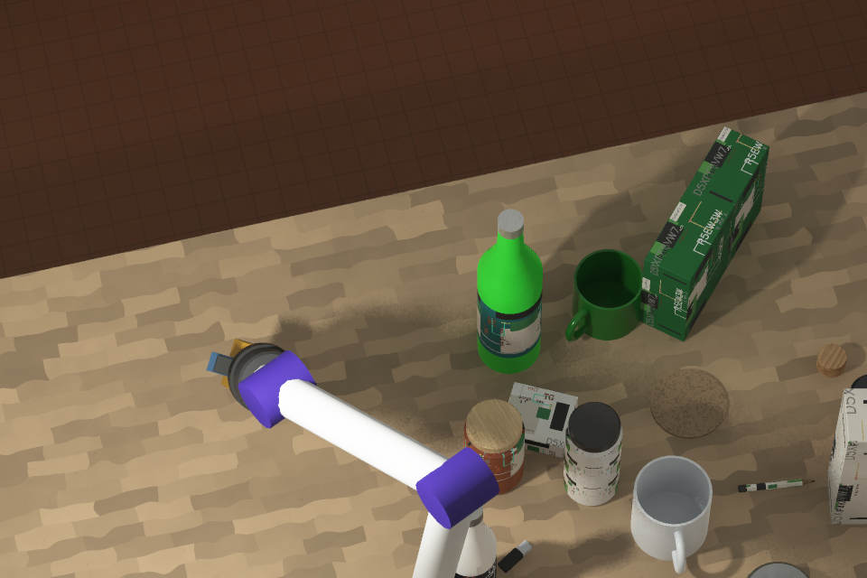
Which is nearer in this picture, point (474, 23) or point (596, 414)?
point (596, 414)

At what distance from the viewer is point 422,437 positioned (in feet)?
13.47

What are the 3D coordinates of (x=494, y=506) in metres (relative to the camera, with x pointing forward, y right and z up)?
(4.062, 0.072, -0.255)

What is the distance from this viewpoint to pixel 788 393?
4130mm

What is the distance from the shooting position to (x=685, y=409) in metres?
4.12

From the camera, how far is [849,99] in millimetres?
4329

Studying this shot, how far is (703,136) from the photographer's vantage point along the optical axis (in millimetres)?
4305

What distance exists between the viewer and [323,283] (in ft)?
13.81

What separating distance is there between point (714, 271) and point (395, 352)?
1.301 ft

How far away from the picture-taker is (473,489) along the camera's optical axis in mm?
3503

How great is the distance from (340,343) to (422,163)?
47.88 inches

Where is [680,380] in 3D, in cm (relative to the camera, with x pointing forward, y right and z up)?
(413.5, 29.6, -11.0)

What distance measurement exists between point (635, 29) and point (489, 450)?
1.64 meters

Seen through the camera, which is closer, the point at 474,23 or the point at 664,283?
the point at 664,283

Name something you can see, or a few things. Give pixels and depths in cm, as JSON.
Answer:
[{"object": "box", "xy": [703, 233], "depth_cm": 406.2}, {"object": "mug", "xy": [605, 296], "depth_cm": 419.2}]

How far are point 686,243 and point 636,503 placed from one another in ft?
1.05

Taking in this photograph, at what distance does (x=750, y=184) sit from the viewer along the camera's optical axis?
13.508 ft
